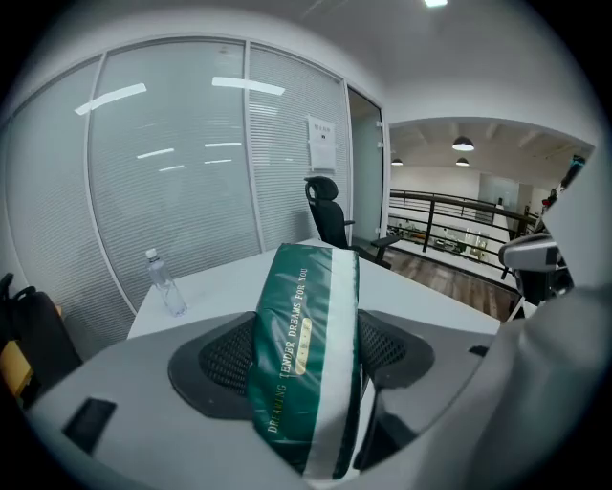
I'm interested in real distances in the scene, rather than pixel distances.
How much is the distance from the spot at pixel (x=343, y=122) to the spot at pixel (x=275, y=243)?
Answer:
1.435 meters or so.
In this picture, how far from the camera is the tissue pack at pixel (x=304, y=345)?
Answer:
Approximately 0.070 meters.
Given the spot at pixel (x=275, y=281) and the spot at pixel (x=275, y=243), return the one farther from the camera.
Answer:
Looks like the spot at pixel (x=275, y=243).
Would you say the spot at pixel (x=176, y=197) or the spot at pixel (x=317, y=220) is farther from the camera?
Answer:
The spot at pixel (x=317, y=220).
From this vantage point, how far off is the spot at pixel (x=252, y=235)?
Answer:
Looks like 1.031 meters.
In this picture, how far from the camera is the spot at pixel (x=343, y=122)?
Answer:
Around 1.224 meters.
